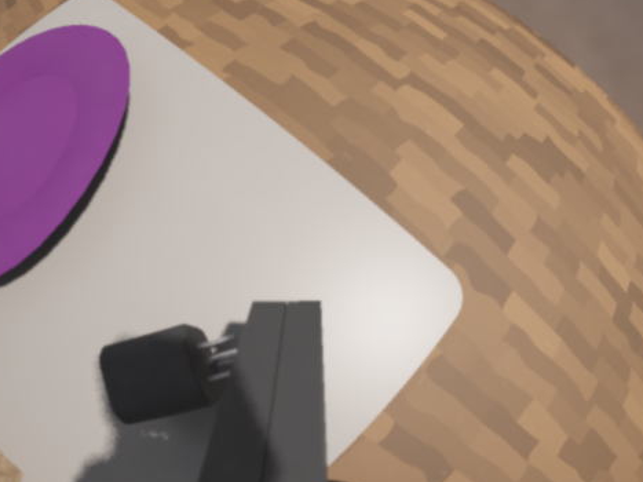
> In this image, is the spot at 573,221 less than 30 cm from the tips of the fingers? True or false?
true
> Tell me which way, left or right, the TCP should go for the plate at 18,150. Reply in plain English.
The answer is left.
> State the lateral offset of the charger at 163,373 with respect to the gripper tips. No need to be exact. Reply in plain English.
Just about 4 cm to the left.
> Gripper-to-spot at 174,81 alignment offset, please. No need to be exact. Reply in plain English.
The move is 8 cm to the left and 9 cm up.
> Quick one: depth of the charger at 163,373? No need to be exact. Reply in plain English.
That's 10 cm.
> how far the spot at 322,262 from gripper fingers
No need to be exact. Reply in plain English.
5 cm, roughly.
